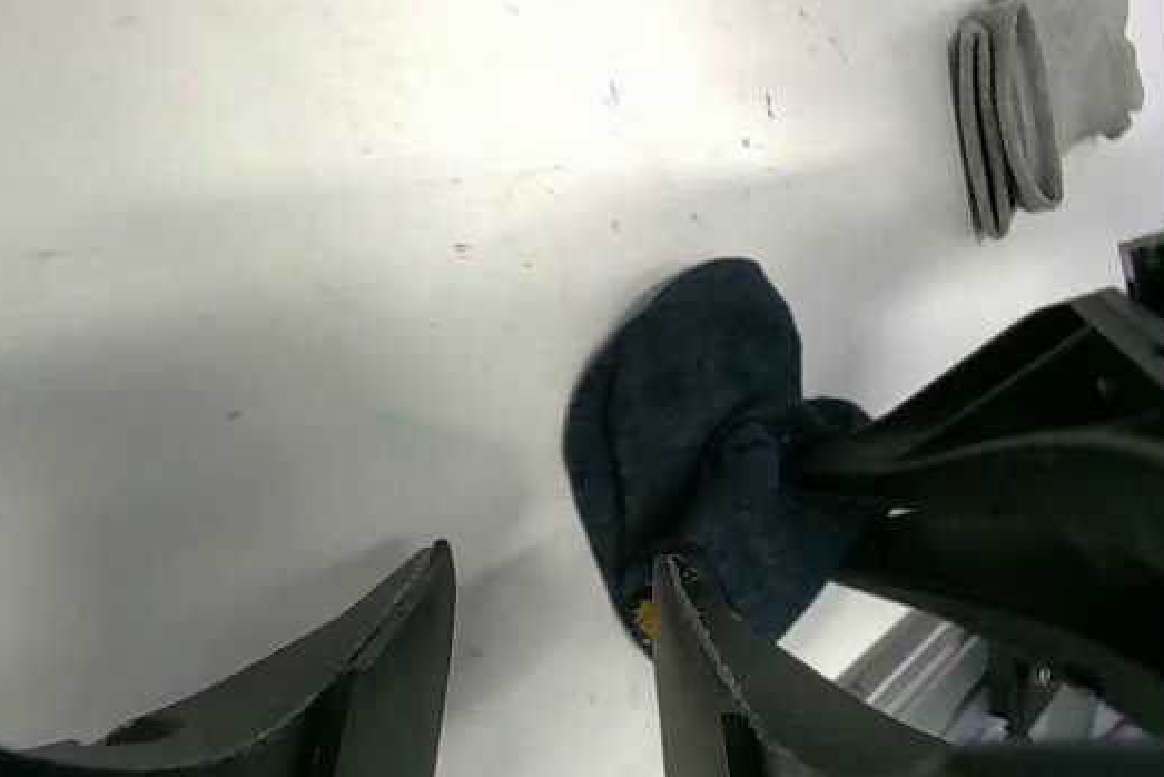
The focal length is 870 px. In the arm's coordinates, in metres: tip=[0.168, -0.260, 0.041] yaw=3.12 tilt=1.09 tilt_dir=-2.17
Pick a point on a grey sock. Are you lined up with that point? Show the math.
Grey sock: at (1047, 70)
Spot straight below the gripper: (438, 549)
Gap right in the picture ≈ 0.275 m
Gap up in the picture ≈ 0.169 m
Picture right, in the arm's axes = (cos(yaw), sin(yaw)) = (cos(3.12), sin(3.12)) = (-1.000, 0.022)
Picture up, in the arm's axes = (-sin(yaw), cos(yaw)) = (-0.022, -1.000)
Move = gap right × picture right + gap up × picture up = 0.275 × (-1.000, 0.022) + 0.169 × (-0.022, -1.000) = (-0.279, -0.163) m
Goal = tip + move = (0.168, -0.260) + (-0.279, -0.163) = (-0.111, -0.423) m
Length of the move = √((-0.279)² + (-0.163)²) = 0.323 m
Lined up (within 0.02 m)? 0.323 ≥ 0.02, so no
